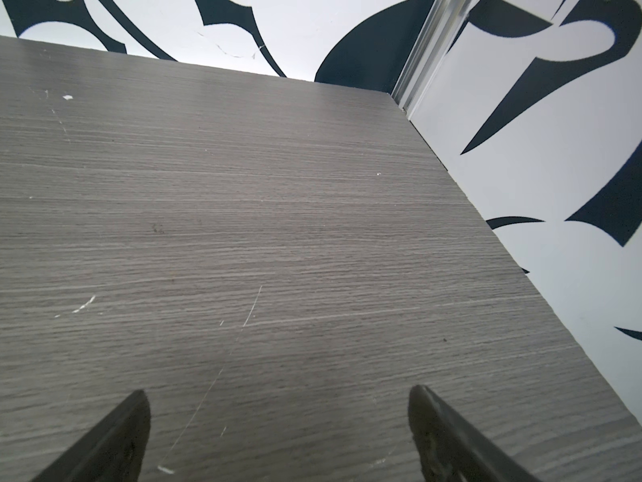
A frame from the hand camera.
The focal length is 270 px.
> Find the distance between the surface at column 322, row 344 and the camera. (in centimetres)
16.4 cm
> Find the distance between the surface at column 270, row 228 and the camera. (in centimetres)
20.6 cm
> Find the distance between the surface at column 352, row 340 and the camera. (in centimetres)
17.2 cm
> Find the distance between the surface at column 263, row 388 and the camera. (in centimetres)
13.9 cm
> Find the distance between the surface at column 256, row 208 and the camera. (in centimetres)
21.4 cm
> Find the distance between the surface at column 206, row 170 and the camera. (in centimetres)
22.4 cm
